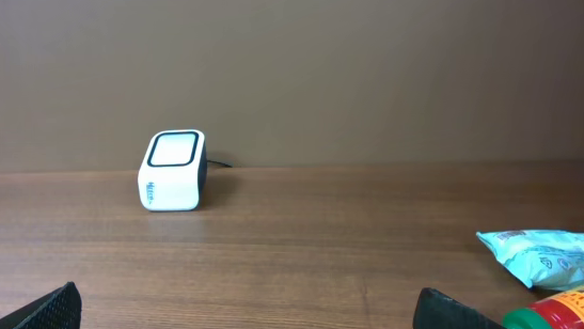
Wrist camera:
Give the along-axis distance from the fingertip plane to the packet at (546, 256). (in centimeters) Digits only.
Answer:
18.4
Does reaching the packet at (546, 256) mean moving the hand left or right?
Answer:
right
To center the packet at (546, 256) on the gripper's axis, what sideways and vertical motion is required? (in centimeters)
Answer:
27.0 right / 12.4 down
